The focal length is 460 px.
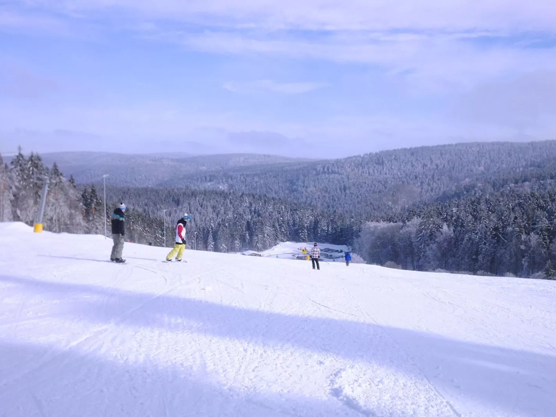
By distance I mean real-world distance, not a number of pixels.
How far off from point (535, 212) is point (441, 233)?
46.4 feet

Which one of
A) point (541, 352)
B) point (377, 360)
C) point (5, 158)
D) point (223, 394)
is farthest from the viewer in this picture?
point (5, 158)

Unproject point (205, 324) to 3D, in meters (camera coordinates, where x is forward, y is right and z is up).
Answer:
(7.68, -1.22, -1.95)

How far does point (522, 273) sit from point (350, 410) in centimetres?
6036

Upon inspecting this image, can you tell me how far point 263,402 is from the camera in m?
4.75

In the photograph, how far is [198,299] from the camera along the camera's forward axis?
31.8 ft

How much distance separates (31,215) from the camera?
189 feet

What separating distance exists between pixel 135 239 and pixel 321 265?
54.2 meters

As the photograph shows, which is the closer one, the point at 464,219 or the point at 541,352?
the point at 541,352

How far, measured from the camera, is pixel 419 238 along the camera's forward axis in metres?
73.9

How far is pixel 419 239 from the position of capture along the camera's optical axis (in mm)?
73963

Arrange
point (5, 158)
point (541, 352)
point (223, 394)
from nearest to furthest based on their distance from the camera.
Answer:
point (223, 394), point (541, 352), point (5, 158)

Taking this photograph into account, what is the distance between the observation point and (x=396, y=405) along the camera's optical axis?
16.0 ft

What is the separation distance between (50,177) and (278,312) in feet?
189

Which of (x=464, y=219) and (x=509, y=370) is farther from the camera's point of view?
(x=464, y=219)

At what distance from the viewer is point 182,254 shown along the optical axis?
17111mm

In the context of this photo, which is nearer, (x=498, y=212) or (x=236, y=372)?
(x=236, y=372)

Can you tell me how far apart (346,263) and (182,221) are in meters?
13.1

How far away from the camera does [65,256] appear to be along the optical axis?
14825mm

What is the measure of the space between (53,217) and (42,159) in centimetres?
1140

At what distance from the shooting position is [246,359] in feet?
19.8

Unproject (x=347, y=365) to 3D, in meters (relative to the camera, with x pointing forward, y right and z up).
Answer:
(6.11, 0.93, -2.10)

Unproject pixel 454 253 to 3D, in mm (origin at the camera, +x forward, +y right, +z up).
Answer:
(68289, 26324, -6786)
